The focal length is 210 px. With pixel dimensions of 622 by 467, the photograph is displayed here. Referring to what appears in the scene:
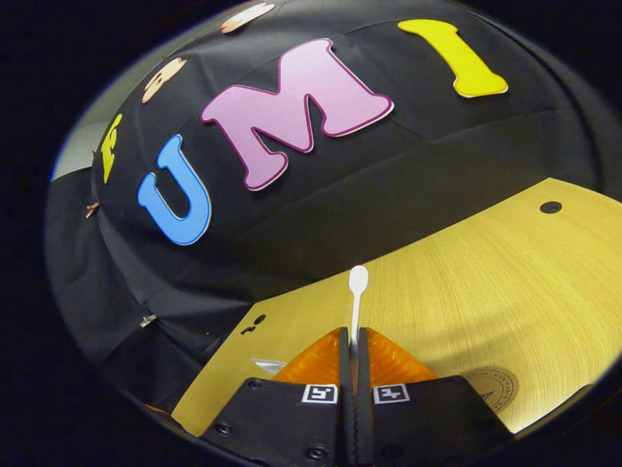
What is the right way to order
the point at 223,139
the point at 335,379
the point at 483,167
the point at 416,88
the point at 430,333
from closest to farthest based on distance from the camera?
the point at 335,379, the point at 430,333, the point at 416,88, the point at 483,167, the point at 223,139

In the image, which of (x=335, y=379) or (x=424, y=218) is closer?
(x=335, y=379)

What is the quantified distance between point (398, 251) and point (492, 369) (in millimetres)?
403

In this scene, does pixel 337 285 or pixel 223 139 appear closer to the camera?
pixel 223 139

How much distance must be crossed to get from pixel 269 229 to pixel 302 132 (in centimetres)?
27.9

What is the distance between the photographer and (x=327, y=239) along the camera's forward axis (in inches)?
20.35

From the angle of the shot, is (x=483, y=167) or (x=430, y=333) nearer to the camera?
(x=430, y=333)

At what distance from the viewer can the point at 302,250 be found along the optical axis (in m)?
0.550

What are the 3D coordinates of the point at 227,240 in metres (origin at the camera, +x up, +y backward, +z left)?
(-0.021, -0.574, 0.248)

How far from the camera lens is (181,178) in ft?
1.605

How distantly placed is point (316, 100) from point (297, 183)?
0.704 feet

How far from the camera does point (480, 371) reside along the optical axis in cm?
11.0

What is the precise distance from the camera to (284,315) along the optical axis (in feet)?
1.720

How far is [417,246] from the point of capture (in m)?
0.449

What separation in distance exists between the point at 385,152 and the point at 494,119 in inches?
11.68

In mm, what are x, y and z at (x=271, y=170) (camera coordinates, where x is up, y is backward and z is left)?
(159, -446, 92)

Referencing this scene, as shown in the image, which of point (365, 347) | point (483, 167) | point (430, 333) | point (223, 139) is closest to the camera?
point (365, 347)

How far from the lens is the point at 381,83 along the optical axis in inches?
11.77

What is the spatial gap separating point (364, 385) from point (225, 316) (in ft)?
2.789

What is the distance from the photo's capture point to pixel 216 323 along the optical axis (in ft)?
2.511

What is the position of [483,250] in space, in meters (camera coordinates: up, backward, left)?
(-0.032, -0.275, -0.304)

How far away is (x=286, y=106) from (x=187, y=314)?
95.6 centimetres

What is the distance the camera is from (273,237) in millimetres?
541
